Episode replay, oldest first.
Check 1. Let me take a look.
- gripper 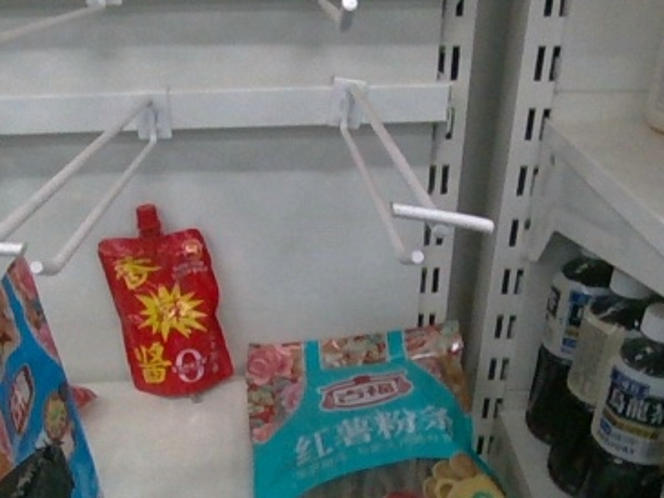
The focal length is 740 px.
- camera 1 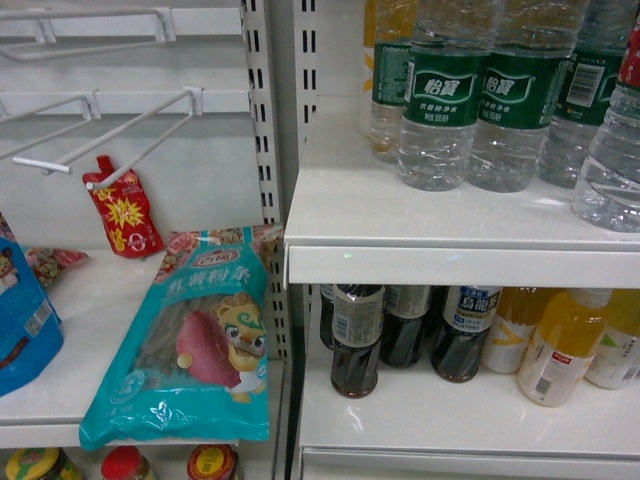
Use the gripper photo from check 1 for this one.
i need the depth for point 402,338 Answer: About 67.7 centimeters.
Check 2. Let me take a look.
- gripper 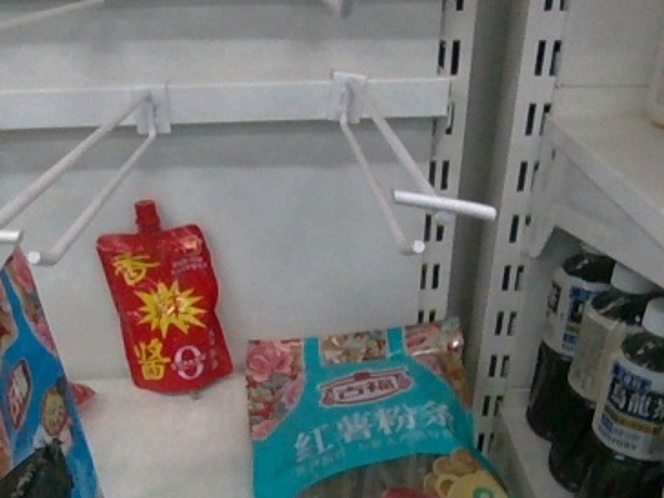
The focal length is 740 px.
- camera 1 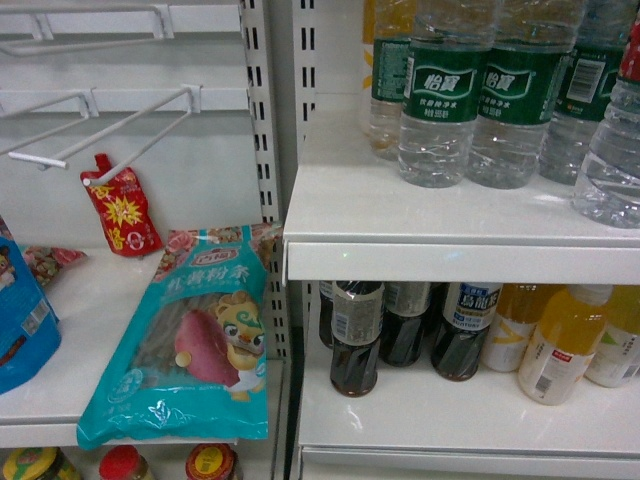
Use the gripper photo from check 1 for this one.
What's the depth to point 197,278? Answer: 63.5 centimeters from the camera.
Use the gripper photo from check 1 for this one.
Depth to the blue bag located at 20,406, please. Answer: The camera is 38.3 centimeters from the blue bag located at 20,406.
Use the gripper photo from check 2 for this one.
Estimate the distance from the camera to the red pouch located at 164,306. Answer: Close to 63.5 centimeters.
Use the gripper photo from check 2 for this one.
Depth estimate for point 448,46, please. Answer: Looks like 59.5 centimeters.
